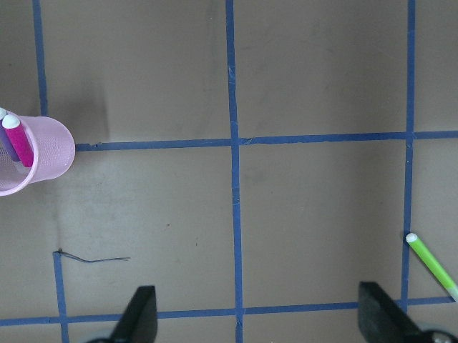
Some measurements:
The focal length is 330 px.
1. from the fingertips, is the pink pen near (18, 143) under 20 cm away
no
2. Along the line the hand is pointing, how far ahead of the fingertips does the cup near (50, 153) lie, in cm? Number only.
21.4
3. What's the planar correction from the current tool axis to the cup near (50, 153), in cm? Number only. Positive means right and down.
[-21.2, -5.5]
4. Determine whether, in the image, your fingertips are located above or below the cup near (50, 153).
below
